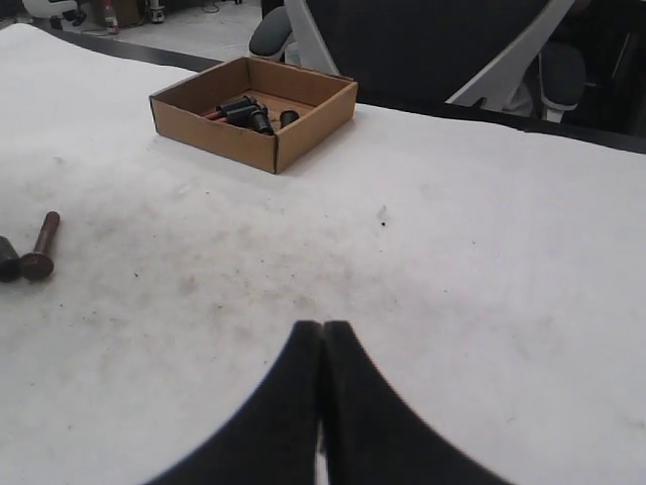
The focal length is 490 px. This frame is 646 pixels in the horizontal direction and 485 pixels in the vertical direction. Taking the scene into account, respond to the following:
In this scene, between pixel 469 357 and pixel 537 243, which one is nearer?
pixel 469 357

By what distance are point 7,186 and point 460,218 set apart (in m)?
0.382

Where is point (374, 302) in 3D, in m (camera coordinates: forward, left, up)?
(0.328, -0.033, -0.055)

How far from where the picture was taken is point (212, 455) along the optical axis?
66 millimetres

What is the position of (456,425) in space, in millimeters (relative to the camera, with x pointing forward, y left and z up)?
(259, -68, -107)

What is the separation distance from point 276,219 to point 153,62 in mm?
407

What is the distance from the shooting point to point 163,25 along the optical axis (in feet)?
10.940

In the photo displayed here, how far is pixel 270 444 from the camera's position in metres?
0.068

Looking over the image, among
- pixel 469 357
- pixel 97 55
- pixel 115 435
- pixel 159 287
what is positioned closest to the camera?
pixel 115 435

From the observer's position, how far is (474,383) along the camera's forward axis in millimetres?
280

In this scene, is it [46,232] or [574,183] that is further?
[574,183]

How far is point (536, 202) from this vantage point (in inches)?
16.98

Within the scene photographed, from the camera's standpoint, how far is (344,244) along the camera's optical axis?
376 mm

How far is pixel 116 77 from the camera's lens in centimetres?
62.8

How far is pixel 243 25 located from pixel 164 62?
115.62 inches

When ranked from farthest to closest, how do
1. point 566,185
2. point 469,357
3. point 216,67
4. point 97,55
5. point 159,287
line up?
point 97,55 > point 216,67 > point 566,185 > point 159,287 > point 469,357

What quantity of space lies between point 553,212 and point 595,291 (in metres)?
0.094

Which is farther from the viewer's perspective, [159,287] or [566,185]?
[566,185]

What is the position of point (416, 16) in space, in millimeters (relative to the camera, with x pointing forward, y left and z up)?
(741, -136, 303)

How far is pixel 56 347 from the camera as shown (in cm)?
29.0

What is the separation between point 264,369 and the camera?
0.282 metres

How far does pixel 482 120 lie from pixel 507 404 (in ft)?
1.221

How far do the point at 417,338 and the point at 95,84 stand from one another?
0.511 meters
